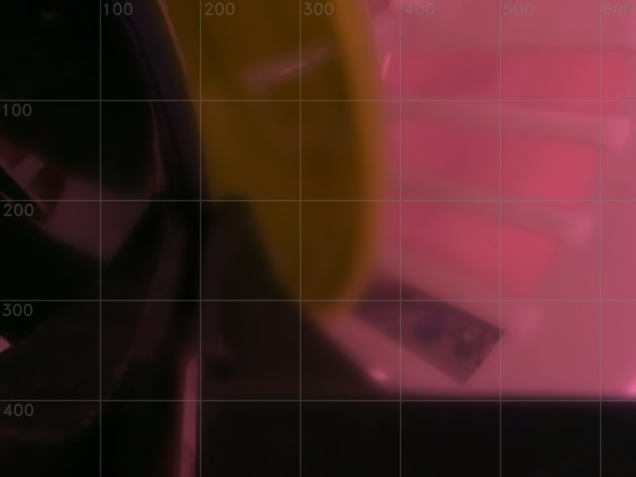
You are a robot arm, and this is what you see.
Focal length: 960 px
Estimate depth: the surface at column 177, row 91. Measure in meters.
It's 0.126 m away.
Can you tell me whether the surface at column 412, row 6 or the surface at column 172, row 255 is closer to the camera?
That would be the surface at column 172, row 255.
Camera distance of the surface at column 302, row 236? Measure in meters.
Approximately 0.199 m.
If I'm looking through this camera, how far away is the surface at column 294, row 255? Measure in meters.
Estimated at 0.204 m.
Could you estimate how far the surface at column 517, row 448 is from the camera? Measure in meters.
Maybe 0.034 m.
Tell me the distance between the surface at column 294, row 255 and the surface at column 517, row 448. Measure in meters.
It's about 0.170 m.
